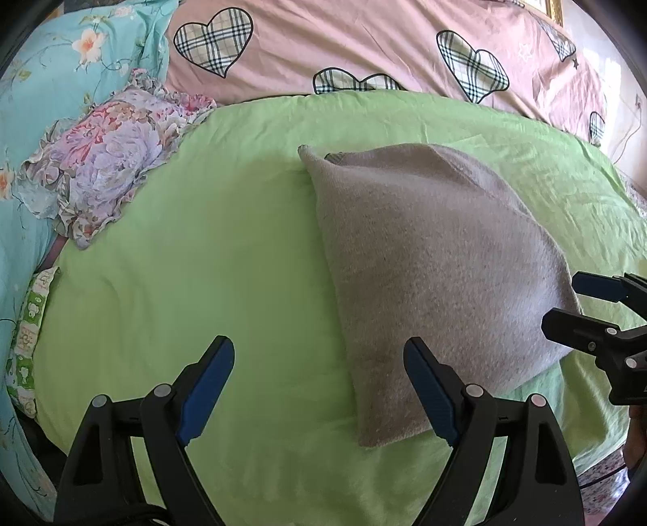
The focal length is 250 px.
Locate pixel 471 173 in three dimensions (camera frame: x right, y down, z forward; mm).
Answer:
(171, -110, 227)

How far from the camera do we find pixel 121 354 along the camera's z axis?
0.175m

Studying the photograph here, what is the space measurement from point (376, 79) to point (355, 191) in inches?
17.05

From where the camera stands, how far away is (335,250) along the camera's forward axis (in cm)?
18.5

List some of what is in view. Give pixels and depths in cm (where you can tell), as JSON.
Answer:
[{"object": "grey knitted garment", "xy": [437, 259], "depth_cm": 15.3}, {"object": "turquoise floral cover", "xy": [44, 69]}, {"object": "green sheet", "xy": [209, 259], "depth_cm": 23.8}, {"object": "floral ruffled cushion", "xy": [105, 158]}]

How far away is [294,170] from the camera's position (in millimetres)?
318

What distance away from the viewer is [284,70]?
0.411m

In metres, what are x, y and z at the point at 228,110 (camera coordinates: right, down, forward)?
(-0.200, -0.363, 0.449)

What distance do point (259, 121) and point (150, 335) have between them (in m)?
0.411

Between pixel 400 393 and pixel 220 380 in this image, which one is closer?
pixel 220 380

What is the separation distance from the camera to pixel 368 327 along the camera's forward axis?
5.95 inches

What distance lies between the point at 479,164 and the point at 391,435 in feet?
1.014

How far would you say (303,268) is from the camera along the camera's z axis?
8.75 inches

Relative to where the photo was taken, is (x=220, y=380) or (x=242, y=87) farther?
(x=242, y=87)

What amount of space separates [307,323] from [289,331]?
15mm

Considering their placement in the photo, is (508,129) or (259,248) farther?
(508,129)

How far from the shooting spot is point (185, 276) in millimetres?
227

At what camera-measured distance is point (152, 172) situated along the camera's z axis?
0.375 metres
